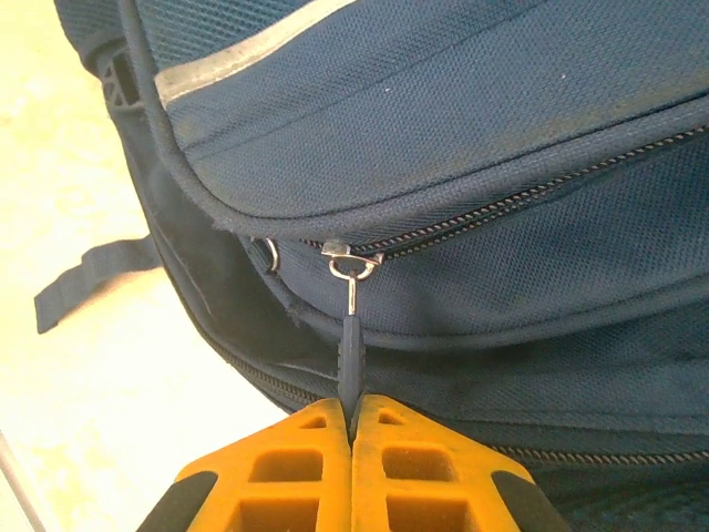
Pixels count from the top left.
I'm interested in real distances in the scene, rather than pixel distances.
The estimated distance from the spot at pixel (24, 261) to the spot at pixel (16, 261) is 10 millimetres.
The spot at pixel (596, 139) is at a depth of 72 millimetres.
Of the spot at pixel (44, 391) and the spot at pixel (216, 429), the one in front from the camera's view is the spot at pixel (216, 429).
